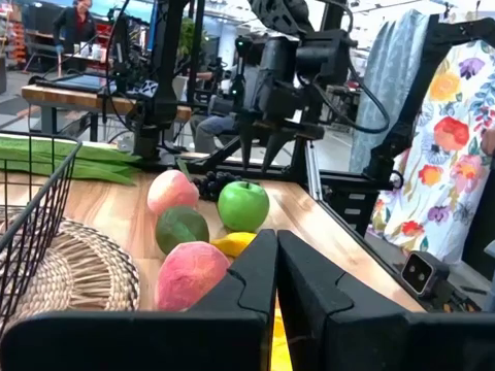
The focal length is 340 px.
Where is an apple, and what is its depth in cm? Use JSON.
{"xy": [243, 204], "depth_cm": 52.5}
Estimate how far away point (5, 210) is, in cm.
46.3
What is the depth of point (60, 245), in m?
0.418
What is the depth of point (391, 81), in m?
2.825
